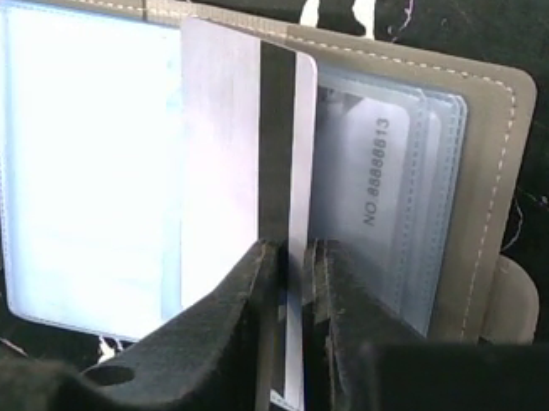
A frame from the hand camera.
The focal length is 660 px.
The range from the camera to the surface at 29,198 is 19 centimetres.
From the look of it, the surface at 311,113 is 13 centimetres from the camera.
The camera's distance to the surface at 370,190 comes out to 14 centimetres.
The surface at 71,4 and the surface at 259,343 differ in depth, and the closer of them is the surface at 259,343.
